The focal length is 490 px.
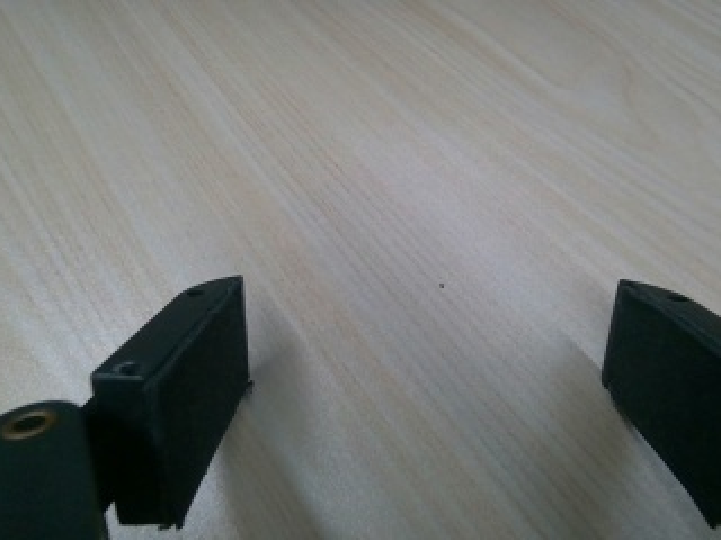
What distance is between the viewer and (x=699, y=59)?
5.90 inches

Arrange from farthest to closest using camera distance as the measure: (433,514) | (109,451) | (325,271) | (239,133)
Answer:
(239,133), (325,271), (433,514), (109,451)

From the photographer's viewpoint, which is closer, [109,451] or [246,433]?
[109,451]

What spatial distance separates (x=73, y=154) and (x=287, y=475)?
4.15 inches

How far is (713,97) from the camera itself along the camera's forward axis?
14.1 cm

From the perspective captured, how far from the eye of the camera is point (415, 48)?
15.6 cm

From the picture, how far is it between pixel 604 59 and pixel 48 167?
0.167 m

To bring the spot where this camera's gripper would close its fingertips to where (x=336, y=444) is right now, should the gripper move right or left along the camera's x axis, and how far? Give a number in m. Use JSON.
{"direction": "left", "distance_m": 0.018}

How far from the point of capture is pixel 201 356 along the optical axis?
70 millimetres

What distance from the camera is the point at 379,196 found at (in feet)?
0.414

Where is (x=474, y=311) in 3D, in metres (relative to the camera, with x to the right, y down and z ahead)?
(0.026, 0.009, 0.109)

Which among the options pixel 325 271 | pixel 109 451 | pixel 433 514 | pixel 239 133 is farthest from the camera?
pixel 239 133

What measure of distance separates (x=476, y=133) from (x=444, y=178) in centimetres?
1.9

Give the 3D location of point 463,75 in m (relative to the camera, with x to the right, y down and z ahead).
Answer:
(0.031, -0.060, 0.149)

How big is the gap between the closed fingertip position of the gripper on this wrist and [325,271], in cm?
2.2

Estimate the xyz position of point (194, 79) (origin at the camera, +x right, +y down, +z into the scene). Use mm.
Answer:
(-50, -58, 151)

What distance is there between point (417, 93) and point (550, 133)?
4.0 centimetres

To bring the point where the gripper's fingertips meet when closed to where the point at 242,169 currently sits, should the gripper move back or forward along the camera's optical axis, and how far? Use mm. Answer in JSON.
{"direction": "forward", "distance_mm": 20}

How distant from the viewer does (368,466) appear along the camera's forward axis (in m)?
0.094

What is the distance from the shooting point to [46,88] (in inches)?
5.91

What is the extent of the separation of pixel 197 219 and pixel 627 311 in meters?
0.098

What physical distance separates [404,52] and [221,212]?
7.9 centimetres

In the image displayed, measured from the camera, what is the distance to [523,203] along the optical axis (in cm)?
12.4

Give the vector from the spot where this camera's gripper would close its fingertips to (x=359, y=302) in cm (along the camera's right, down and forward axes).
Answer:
(-1.3, 0.1, -0.1)

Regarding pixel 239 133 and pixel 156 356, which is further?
pixel 239 133

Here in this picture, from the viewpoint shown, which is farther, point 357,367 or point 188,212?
point 188,212

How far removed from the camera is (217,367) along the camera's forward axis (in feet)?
0.249
